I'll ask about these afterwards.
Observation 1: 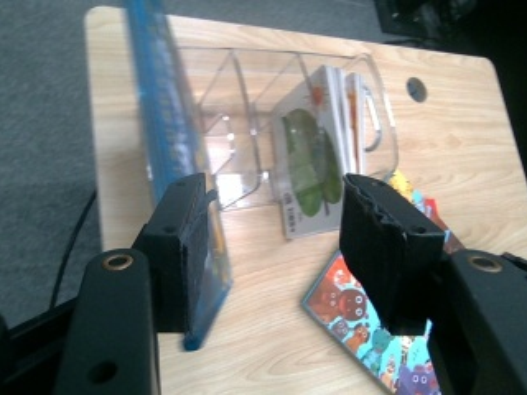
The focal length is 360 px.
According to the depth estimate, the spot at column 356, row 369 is 19.2in from the camera.
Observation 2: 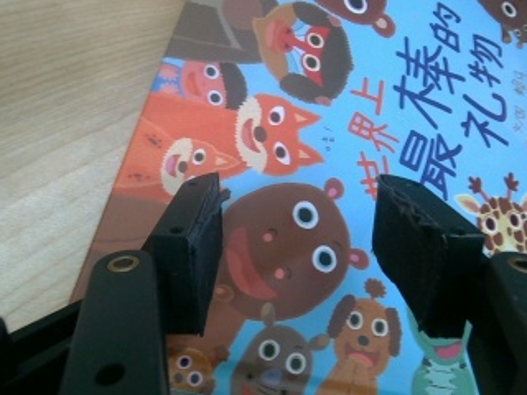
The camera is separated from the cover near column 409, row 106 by 5.9in.
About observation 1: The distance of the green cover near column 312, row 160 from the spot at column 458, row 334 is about 13.4in.
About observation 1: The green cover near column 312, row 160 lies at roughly 15.9in from the camera.
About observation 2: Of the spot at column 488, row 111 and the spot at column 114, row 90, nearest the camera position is the spot at column 114, row 90.
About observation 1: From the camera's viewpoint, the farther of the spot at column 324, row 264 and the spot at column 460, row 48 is the spot at column 460, row 48.
